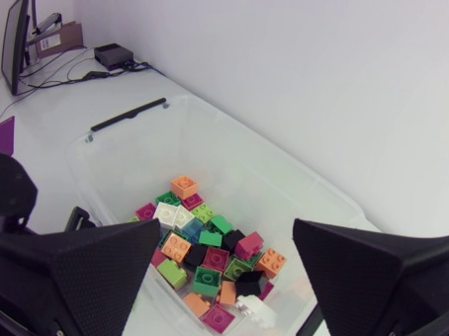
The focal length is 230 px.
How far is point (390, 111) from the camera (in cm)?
31.5
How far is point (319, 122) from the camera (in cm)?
43.3
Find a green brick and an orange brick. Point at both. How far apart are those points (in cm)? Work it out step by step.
Green brick: pixel (206, 282), depth: about 24.5 cm
Orange brick: pixel (175, 247), depth: about 28.0 cm
Gap across the image: about 5.4 cm
Depth gap = 28.0 - 24.5 = 3.5 cm
Distance = sqrt(gap across the image^2 + depth gap^2) = sqrt(5.4^2 + 3.5^2) = 6.4 cm
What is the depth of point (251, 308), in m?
0.242
